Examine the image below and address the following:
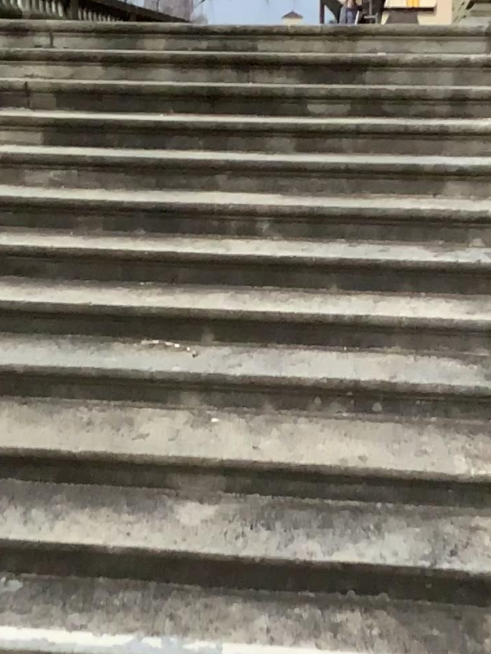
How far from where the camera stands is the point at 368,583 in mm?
2906

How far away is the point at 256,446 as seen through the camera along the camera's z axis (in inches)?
130

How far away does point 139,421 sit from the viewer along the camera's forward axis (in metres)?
3.44

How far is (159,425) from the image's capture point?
11.2ft

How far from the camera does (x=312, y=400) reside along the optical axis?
138 inches

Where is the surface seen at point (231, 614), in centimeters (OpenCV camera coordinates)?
(-4, 75, 280)

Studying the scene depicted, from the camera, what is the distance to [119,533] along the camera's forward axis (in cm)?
302

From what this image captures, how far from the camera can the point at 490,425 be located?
131 inches

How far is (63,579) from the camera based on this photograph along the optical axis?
2.93m

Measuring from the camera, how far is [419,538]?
9.73ft
